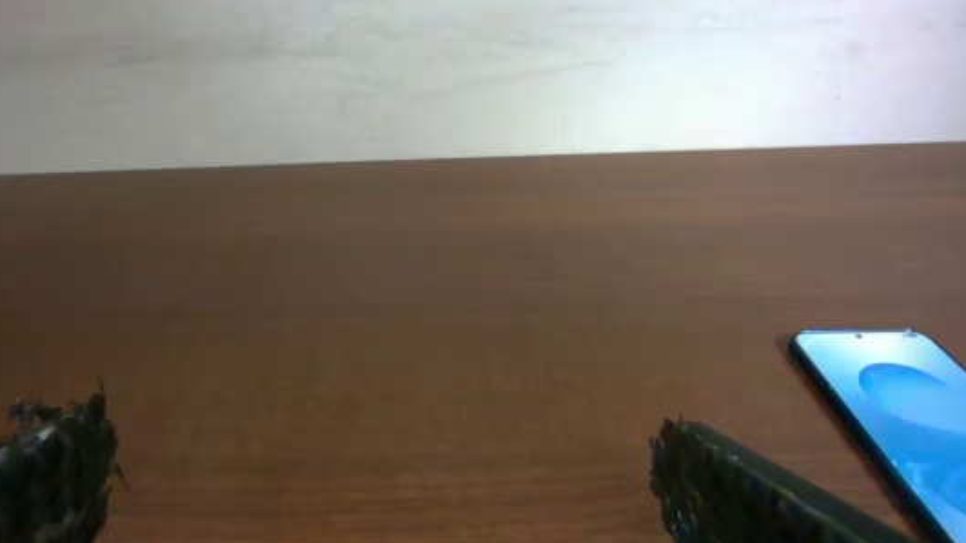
Measure the gap from the fingertips to the phone.
(A) 624 millimeters
(B) 1985 millimeters
(C) 1113 millimeters
(D) 350 millimeters
Answer: D
